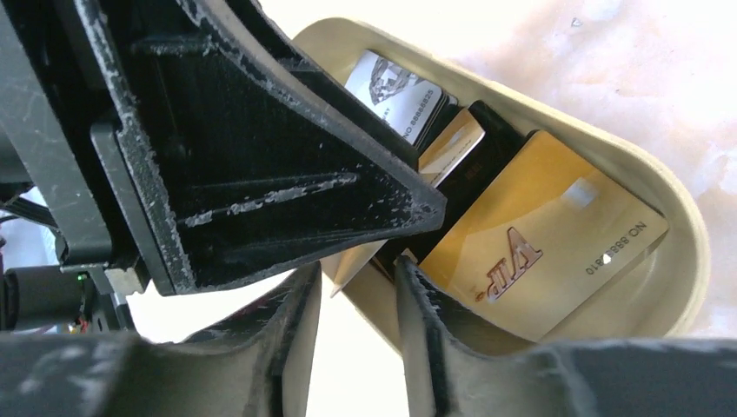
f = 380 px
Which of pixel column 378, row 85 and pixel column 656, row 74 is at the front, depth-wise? pixel column 656, row 74
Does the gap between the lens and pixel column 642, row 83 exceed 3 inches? yes
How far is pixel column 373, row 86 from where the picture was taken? 7.5 inches
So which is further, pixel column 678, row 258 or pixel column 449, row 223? pixel column 449, row 223
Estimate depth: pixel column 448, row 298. 3.9 inches
